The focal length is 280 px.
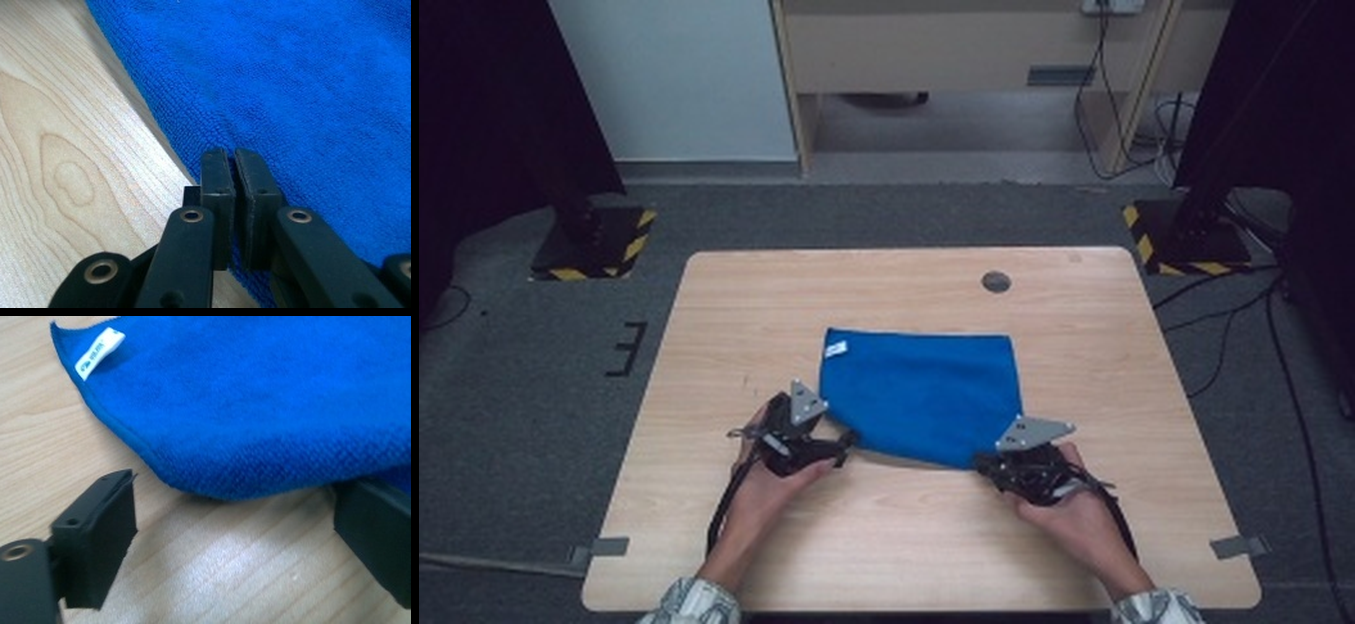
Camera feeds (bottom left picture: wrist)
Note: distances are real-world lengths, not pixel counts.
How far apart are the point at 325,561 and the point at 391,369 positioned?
10.7 centimetres

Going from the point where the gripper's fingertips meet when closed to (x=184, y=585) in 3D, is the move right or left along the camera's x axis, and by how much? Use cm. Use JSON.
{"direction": "left", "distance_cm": 1.7}

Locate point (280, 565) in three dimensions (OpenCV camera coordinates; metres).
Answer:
(0.027, 0.035, 0.101)

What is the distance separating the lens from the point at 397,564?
2.61 inches

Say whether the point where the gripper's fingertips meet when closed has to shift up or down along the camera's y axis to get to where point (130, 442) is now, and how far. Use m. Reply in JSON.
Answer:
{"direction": "up", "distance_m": 0.018}

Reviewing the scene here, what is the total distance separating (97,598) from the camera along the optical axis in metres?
0.068

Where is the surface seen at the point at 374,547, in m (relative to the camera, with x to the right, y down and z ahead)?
(0.045, 0.021, 0.074)

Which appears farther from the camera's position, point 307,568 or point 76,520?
point 307,568

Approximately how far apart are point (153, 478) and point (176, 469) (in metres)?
0.041

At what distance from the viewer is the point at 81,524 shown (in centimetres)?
6.4

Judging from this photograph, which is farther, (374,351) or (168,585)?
(374,351)

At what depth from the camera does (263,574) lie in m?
0.100

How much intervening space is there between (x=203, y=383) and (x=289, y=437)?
8.4 centimetres

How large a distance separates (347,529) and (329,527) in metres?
0.021

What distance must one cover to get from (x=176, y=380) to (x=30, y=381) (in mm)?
94

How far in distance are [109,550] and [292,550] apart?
6.6cm

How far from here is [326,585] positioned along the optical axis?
0.096m

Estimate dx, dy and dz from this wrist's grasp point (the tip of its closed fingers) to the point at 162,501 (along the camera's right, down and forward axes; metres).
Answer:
(-0.028, 0.006, 0.006)

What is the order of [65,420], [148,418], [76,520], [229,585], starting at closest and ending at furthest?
[76,520] → [229,585] → [148,418] → [65,420]

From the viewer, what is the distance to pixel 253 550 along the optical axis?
0.345ft

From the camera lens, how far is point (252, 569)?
0.102 metres

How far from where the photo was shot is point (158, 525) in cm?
11.4

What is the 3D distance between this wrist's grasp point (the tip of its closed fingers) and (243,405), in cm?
4.7

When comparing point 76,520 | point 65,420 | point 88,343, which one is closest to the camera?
point 76,520

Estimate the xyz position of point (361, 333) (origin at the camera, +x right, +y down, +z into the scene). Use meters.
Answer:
(0.091, -0.079, 0.161)

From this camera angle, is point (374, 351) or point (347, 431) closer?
point (347, 431)

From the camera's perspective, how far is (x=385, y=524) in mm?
69
